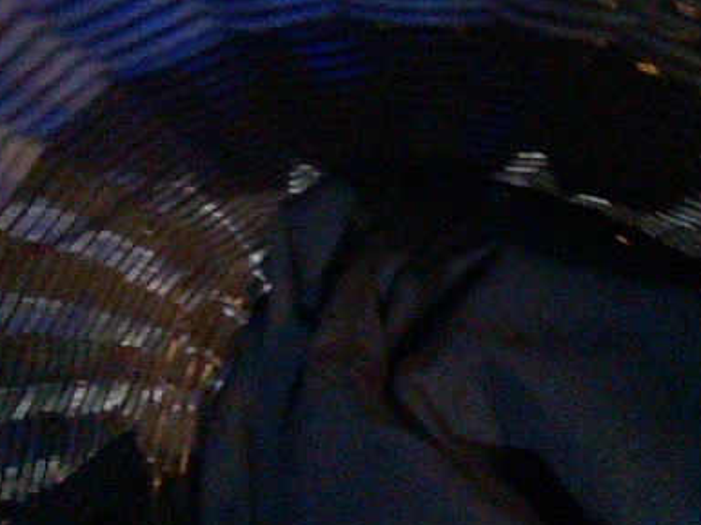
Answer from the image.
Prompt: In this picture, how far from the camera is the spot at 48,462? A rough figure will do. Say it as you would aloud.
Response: eleven inches

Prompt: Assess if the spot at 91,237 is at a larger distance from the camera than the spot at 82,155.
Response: yep

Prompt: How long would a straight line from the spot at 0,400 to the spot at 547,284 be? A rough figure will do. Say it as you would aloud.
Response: eight inches

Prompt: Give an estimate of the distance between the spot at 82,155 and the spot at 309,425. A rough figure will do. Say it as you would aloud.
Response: five inches

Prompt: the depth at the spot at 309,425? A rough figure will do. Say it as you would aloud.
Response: ten inches

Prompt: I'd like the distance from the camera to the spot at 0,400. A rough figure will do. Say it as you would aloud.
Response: ten inches

